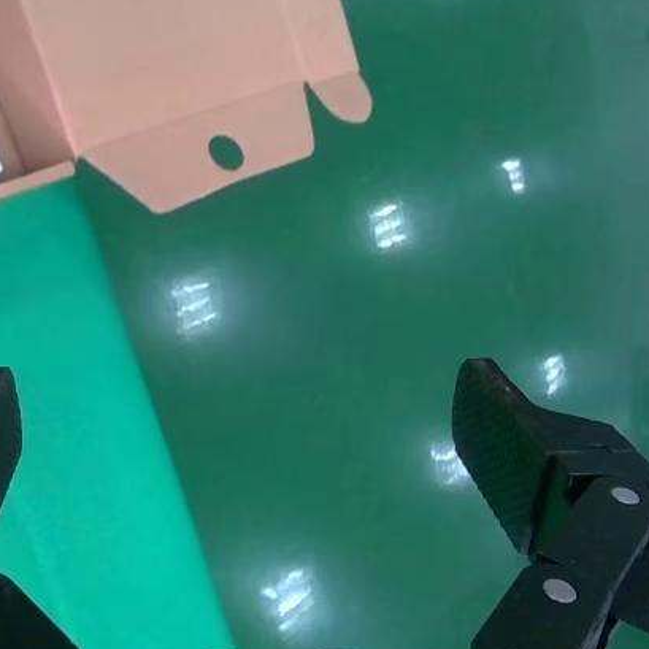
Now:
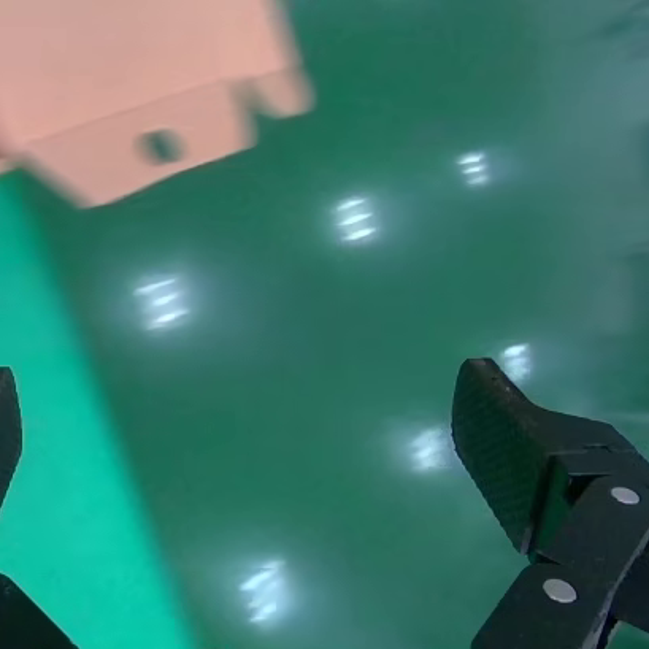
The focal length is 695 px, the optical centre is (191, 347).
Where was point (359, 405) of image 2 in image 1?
[401, 416]
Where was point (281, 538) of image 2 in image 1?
[312, 545]
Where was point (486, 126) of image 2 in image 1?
[528, 131]
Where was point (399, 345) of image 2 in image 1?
[442, 355]
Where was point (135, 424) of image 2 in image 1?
[181, 431]
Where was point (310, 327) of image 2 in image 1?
[355, 336]
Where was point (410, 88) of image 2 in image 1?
[460, 93]
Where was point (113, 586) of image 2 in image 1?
[155, 594]
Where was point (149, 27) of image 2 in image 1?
[212, 32]
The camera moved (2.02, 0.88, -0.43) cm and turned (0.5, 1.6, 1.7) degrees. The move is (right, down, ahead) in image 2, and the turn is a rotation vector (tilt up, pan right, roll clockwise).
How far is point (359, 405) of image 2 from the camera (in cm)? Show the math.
Same point in image 1: (401, 416)
Lens distortion: small
With the camera's turn undone = (401, 416) rotated by (-0.5, -1.6, -1.7) degrees = (382, 416)
Parallax in x = 382 - 359 = 23 px
Pixels from centre = 382 - 191 = 191 px
Depth = (focal length * move right - pixels from centre * move ahead) / parallax = (695 * 2.02 - 191 * (-0.43)) / 23 = (1403.9 - (-82.13)) / 23 = 1486.03 / 23 = 64.6 cm
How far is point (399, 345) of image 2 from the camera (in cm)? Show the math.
Same point in image 1: (442, 355)
Lens distortion: small
With the camera's turn undone = (442, 355) rotated by (-0.5, -1.6, -1.7) degrees = (421, 354)
Parallax in x = 421 - 399 = 22 px
Pixels from centre = 421 - 191 = 230 px
Depth = (focal length * move right - pixels from centre * move ahead) / parallax = (695 * 2.02 - 230 * (-0.43)) / 22 = (1403.9 - (-98.9)) / 22 = 1502.8 / 22 = 68.3 cm
